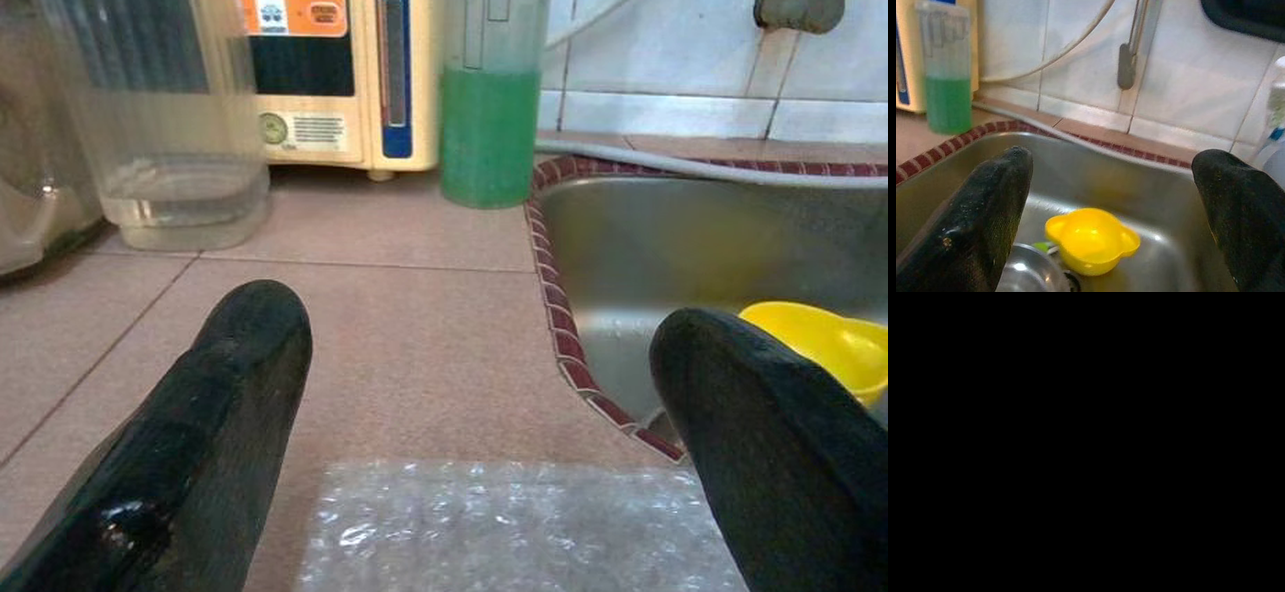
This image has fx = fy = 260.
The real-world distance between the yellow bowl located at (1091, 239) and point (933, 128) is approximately 11.4 inches.
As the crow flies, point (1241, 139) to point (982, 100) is 19.5 inches.
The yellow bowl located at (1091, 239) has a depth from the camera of 15.9 inches.
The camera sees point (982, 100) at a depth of 19.9 inches.
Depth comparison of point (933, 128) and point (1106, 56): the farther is point (1106, 56).
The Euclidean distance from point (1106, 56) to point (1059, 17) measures 4.2 inches.
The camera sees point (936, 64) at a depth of 12.6 inches.
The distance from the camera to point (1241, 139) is 17.9 inches.
